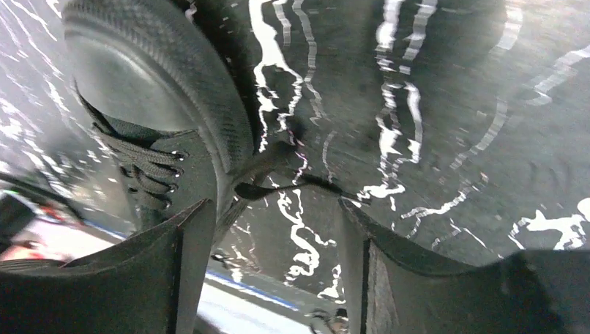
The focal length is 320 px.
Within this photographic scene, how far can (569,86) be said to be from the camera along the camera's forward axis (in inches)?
4.34

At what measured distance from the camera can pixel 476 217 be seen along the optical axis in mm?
171

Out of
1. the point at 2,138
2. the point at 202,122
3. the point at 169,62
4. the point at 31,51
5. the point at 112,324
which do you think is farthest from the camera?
the point at 2,138

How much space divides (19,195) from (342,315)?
50.9cm

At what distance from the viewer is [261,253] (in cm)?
31.4

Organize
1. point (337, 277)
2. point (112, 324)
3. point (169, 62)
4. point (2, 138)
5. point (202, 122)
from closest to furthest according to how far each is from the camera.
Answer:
point (112, 324)
point (169, 62)
point (202, 122)
point (337, 277)
point (2, 138)

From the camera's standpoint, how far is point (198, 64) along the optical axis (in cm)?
12.9

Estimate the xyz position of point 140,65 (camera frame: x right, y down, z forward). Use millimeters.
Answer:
(-59, -39, 120)

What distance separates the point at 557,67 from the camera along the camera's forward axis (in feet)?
0.353

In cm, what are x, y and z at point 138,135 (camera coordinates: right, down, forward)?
(-7.6, -1.5, 15.3)

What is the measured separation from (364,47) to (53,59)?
21.3cm

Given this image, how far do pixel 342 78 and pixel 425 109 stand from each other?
0.038 metres

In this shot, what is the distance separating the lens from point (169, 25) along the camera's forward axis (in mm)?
120

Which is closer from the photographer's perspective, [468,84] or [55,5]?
[468,84]

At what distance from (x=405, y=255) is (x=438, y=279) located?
0.033 meters

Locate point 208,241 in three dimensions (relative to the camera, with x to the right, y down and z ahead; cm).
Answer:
(-3.6, 3.1, 13.1)

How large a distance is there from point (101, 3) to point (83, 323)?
0.110 meters

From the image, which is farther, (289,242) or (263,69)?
(289,242)

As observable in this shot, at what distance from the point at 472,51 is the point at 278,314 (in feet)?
1.397

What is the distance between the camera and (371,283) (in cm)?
8.1

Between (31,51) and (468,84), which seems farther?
(31,51)

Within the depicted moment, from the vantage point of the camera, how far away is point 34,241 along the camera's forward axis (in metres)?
0.771

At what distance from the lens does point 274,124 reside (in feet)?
0.584
